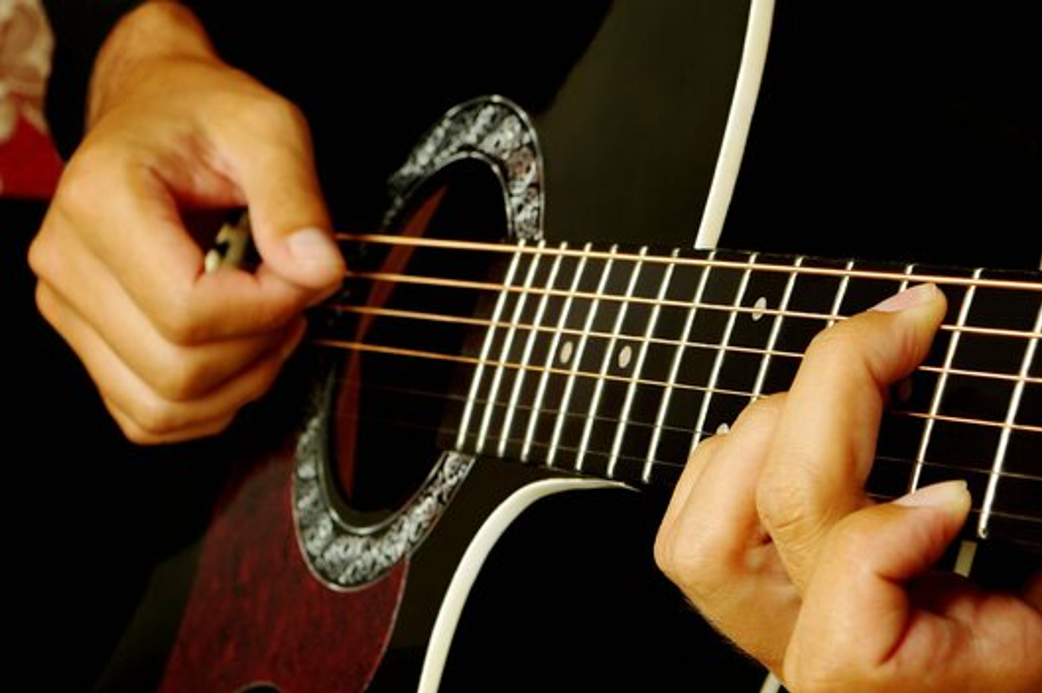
The distance separating the sound hole at pixel (412, 341) and the red pickguard at pixel (266, 603) is roughly three inches.
The length of the sound hole is about four inches.
